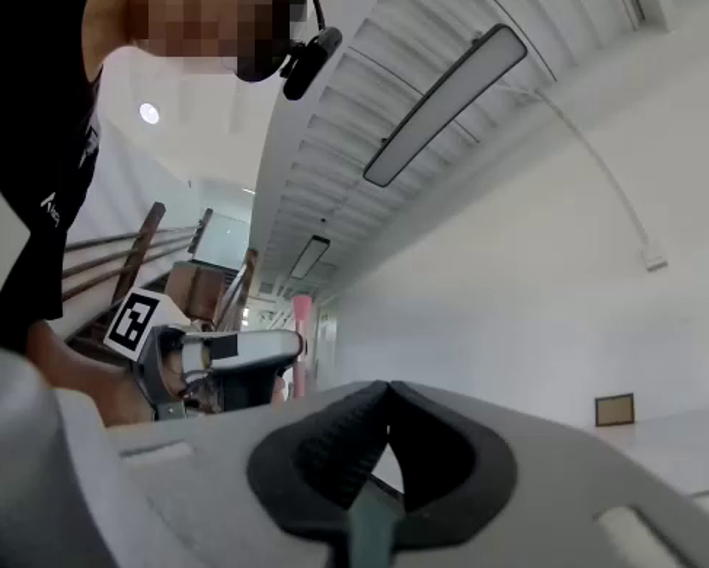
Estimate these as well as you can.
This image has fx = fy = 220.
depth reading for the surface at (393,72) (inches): 39.7
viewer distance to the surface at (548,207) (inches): 31.6
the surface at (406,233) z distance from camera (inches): 78.1
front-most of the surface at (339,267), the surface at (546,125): surface at (546,125)
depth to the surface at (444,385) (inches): 46.9
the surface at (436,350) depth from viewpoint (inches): 52.2
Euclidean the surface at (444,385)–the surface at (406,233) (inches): 53.1
